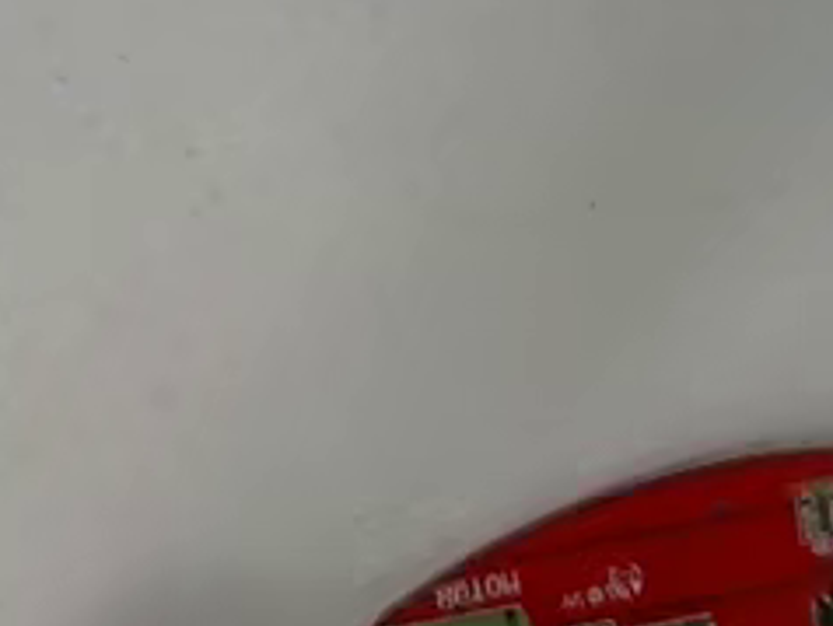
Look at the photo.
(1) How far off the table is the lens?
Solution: 9.1 cm
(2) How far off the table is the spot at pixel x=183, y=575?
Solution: 0.0 cm
